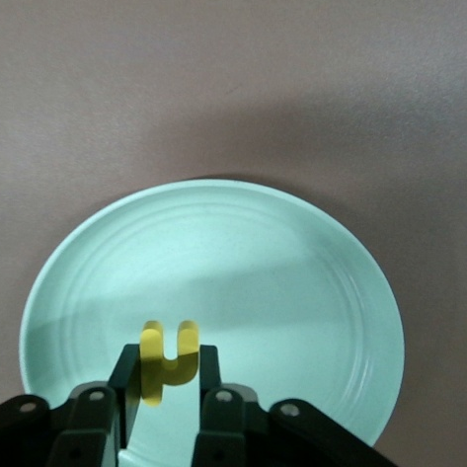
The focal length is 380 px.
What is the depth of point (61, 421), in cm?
11.2
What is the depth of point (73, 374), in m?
0.220
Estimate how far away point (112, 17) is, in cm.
18.6
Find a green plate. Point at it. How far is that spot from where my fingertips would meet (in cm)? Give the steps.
Where the fingertips would meet: at (169, 378), depth: about 16.4 cm
Green plate: at (281, 289), depth: about 21.0 cm
Forward = object depth - fingertip depth = 21.0 - 16.4 = 4.6 cm
Right of the fingertips: about 5.9 cm
Down from the fingertips: about -3.2 cm
Distance = sqrt(forward^2 + right^2 + down^2) = sqrt(4.6^2 + 5.9^2 + (-3.2)^2) = 8.1 cm
